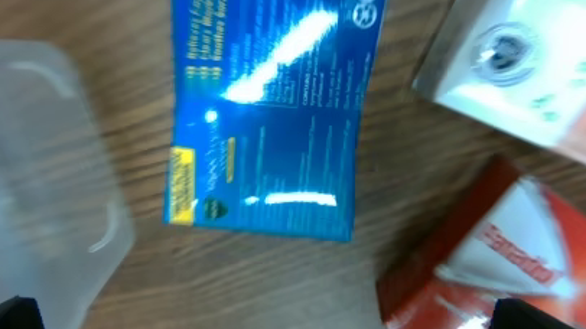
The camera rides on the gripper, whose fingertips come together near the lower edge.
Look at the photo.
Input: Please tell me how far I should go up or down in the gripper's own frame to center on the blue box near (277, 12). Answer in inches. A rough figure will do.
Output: Up 2 inches.
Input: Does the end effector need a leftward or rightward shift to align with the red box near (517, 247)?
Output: Right.
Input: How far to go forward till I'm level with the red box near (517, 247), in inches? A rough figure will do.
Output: 3 inches.
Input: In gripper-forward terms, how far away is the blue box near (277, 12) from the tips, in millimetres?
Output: 108 millimetres.
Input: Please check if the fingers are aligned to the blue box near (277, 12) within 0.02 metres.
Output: Nope.
